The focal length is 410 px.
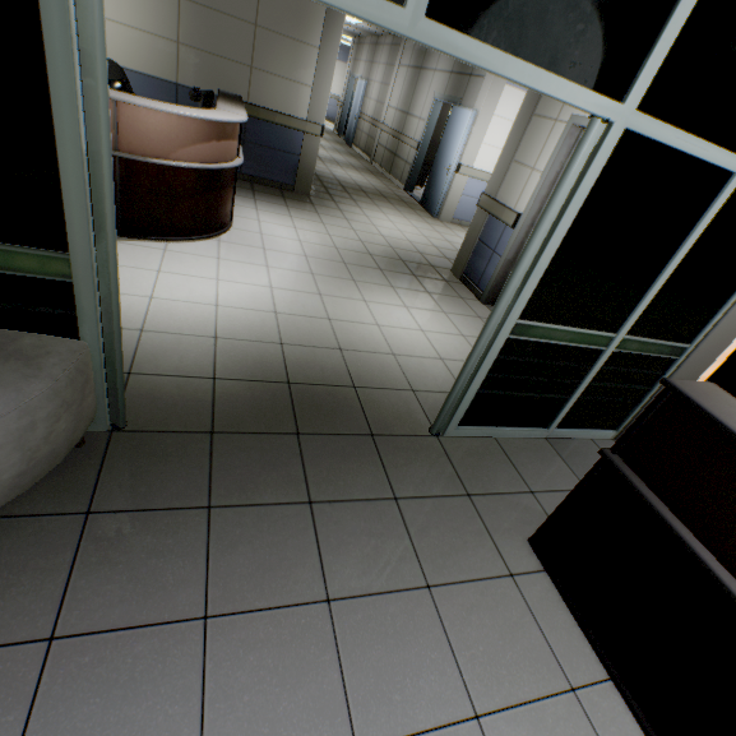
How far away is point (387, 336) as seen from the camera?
12.8 ft

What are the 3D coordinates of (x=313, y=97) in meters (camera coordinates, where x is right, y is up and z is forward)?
(-0.88, 4.31, 6.52)

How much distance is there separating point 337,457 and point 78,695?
1481 mm

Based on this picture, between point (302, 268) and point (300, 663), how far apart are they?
3860 millimetres

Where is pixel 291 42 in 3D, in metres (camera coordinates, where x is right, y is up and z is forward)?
(-1.14, 4.82, 6.06)

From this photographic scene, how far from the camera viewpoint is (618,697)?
1798 millimetres

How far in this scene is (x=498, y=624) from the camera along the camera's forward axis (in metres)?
1.90

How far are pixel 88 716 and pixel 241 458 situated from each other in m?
1.16

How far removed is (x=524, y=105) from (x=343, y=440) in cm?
474

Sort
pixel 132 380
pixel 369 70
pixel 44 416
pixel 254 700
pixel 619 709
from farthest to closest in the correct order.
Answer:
pixel 369 70 → pixel 132 380 → pixel 619 709 → pixel 44 416 → pixel 254 700

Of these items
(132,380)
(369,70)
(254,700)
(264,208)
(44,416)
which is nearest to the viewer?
(254,700)

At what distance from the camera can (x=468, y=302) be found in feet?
17.3

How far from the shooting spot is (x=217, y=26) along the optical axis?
5735 millimetres

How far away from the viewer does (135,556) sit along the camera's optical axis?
1675 mm

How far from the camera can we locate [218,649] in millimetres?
1501

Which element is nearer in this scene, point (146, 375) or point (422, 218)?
point (146, 375)

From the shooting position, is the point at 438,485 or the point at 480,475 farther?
the point at 480,475

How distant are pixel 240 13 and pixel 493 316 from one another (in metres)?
6.27

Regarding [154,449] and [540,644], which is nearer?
[540,644]

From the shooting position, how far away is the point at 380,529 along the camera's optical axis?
83.9 inches

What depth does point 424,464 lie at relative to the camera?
2.62m

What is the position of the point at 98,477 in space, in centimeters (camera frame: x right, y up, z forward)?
(-128, -52, 190)

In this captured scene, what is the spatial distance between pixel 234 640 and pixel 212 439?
1.05 meters
